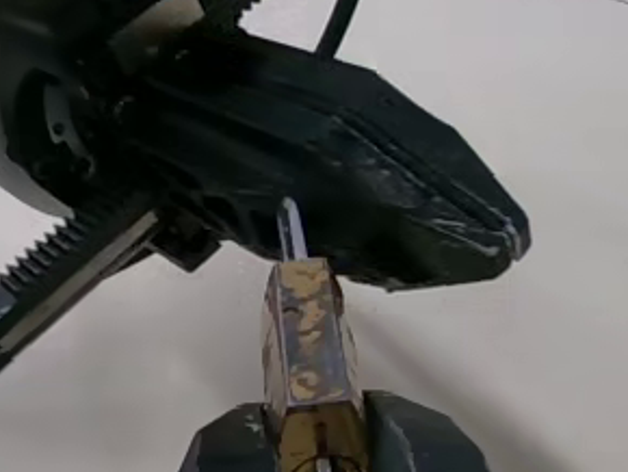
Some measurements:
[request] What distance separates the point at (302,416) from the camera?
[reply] 9.1 cm.
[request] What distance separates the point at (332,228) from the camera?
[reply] 12.9 cm.
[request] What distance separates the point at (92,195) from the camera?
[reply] 17.2 cm.
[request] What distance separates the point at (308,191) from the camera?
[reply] 12.8 cm.
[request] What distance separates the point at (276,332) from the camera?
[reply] 10.2 cm.
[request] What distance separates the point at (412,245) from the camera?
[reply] 12.0 cm.
